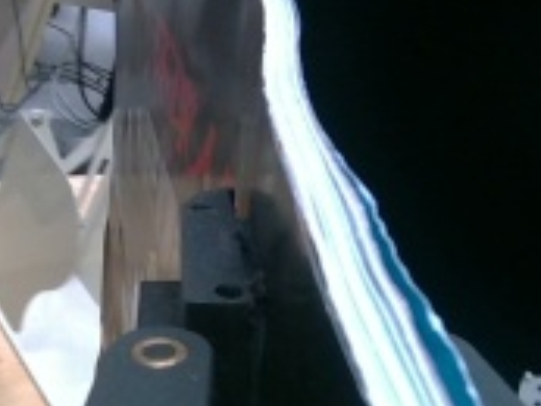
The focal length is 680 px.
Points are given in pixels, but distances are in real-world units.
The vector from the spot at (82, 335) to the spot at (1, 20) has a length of 144 centimeters.
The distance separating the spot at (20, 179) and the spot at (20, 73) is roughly 157 centimeters.
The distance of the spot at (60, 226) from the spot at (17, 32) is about 153 centimeters.
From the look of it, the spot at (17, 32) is 174 centimeters from the camera.
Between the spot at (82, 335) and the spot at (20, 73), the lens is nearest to the spot at (82, 335).
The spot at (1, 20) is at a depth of 169 centimeters.
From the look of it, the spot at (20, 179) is 42 centimeters from the camera.
